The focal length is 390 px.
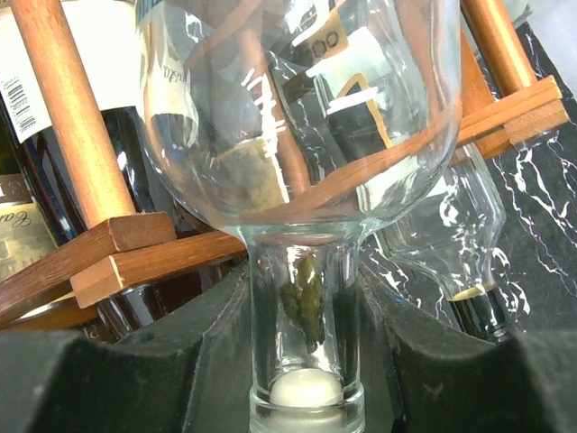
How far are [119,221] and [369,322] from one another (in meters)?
0.066

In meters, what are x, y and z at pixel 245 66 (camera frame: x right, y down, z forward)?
(-0.010, -0.037, 0.097)

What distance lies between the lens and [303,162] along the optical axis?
0.102m

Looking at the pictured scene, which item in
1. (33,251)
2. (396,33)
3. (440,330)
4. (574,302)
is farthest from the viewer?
(574,302)

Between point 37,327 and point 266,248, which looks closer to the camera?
point 266,248

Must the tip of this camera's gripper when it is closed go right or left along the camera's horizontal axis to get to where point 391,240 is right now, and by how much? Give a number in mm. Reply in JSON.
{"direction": "right", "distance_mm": 49}

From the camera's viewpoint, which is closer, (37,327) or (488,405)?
(488,405)

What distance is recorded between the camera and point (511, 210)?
1.333 feet

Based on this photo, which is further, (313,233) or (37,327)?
(37,327)

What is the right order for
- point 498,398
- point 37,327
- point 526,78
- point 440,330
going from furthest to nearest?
1. point 37,327
2. point 526,78
3. point 440,330
4. point 498,398

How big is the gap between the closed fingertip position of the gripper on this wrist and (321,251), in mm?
35

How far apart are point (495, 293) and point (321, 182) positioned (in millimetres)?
156

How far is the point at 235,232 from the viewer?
116mm

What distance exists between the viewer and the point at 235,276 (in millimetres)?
121

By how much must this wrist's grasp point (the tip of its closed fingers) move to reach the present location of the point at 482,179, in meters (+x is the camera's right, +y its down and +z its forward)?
(0.093, -0.038, 0.044)

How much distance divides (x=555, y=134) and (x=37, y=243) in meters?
0.513

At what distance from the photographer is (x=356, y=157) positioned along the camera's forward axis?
101 mm

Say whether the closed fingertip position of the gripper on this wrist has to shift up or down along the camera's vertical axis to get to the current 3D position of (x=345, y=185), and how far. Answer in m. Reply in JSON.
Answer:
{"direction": "up", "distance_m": 0.027}

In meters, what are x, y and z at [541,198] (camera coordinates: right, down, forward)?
(0.283, -0.021, 0.417)

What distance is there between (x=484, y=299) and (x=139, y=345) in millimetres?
190

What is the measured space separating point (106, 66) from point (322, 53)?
0.338 feet

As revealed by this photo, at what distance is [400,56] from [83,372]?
9.7cm

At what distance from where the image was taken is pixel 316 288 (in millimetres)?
116

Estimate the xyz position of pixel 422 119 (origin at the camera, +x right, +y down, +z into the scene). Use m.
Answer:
(0.037, -0.027, 0.105)

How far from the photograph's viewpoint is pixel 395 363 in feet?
0.220

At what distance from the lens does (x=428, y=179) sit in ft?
0.370

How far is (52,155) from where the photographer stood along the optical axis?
0.157 meters
